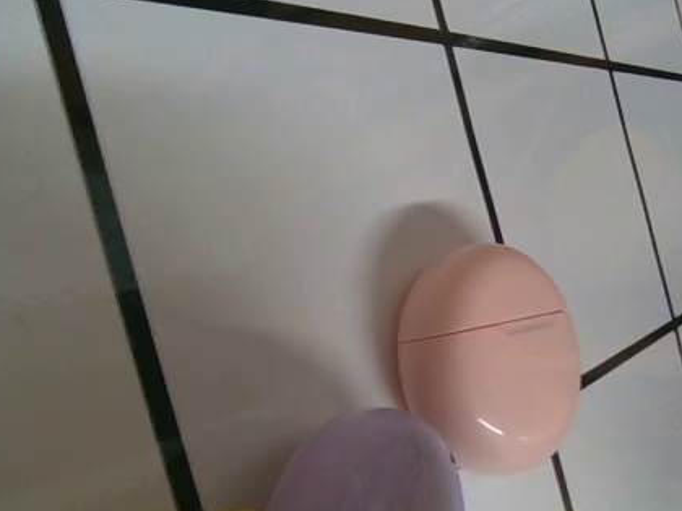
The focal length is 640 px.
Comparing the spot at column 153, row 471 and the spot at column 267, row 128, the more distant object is the spot at column 267, row 128.
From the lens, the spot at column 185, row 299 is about 11 centimeters away.
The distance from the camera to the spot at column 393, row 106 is 15 centimeters.
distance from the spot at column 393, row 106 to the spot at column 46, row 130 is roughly 8 centimeters
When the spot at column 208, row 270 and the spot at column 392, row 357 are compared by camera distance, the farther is the spot at column 392, row 357.
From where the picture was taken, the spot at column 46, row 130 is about 10 centimeters away.
